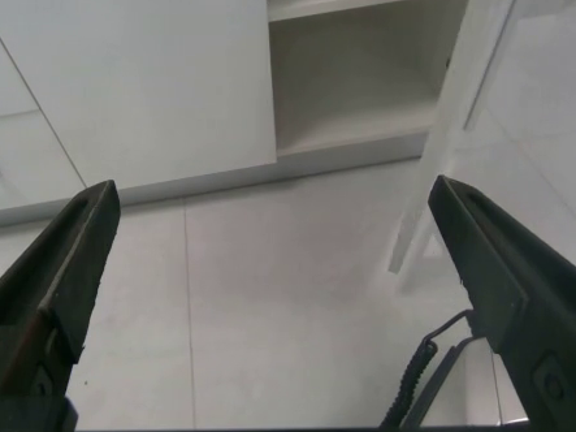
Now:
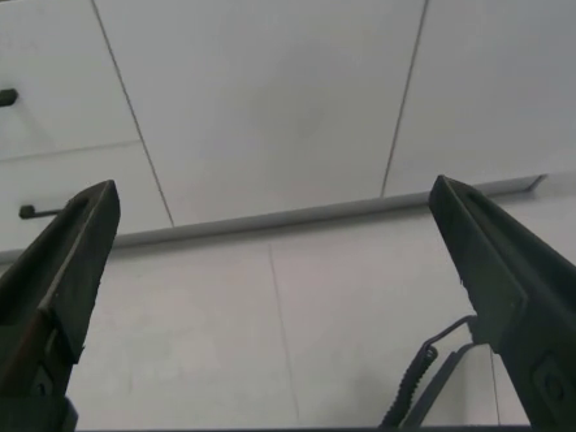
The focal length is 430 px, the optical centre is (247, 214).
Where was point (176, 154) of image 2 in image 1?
[73, 123]
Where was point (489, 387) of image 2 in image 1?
[367, 331]
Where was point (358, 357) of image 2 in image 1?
[251, 308]
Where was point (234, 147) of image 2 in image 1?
[125, 115]
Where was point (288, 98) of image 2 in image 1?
[163, 67]
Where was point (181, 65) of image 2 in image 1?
[57, 39]
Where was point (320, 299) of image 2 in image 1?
[224, 259]
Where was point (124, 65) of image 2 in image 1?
[6, 40]
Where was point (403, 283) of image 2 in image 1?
[302, 242]
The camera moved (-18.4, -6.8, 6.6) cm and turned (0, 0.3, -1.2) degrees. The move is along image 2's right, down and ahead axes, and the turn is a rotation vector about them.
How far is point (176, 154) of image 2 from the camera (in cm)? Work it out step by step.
Match in image 1: (73, 123)
Lens distortion: small
Without the rotation = (73, 123) rotated by (0, -0.3, 1.2) degrees = (72, 119)
Shift in x = 72 - 176 = -104 px
Pixels from centre = 72 - 247 = -175 px
Depth = (focal length * move right - pixels from centre * move ahead) / shift = (430 * (-18.4) - (-175) * 6.6) / (-104) = (-7912 - (-1155)) / (-104) = -6757 / (-104) = 65.0 cm
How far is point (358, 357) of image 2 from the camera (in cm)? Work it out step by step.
Match in image 1: (251, 308)
Lens distortion: small
Without the rotation = (251, 308) rotated by (0, -0.3, 1.2) degrees = (247, 308)
Shift in x = 247 - 358 = -111 px
Pixels from centre = 247 - 247 = 0 px
Depth = (focal length * move right - pixels from centre * move ahead) / shift = (430 * (-18.4) - 0 * 6.6) / (-111) = (-7912 - 0) / (-111) = -7912 / (-111) = 71.3 cm
